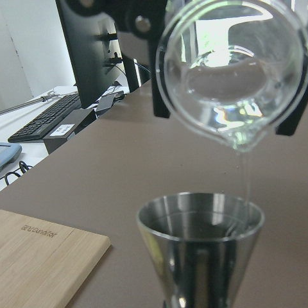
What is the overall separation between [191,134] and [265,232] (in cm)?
35.4

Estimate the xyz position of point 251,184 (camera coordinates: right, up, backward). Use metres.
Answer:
(0.177, -0.055, -0.530)

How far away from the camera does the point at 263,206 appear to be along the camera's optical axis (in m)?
0.476

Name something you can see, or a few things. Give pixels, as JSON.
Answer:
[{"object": "mirror-silver jigger", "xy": [200, 237]}, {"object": "colourless clear beaker", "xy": [234, 70]}]

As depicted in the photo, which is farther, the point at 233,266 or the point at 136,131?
the point at 136,131

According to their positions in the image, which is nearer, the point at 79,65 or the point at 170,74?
the point at 170,74

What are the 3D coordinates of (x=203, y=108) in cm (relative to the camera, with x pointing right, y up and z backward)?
(1.9, 1.7, -11.2)

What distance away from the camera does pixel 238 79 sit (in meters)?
0.107

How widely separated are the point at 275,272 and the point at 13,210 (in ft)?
1.529

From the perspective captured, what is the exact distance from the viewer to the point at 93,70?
966mm

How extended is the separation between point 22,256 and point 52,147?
538 millimetres

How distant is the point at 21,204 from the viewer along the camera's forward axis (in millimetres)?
590

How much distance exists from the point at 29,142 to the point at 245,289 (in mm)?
937

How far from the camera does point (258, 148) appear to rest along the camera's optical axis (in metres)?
0.632

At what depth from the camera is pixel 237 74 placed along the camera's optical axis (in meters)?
0.107

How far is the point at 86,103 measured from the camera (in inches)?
36.42

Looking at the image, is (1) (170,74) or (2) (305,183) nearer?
(1) (170,74)

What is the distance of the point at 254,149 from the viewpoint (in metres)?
0.632
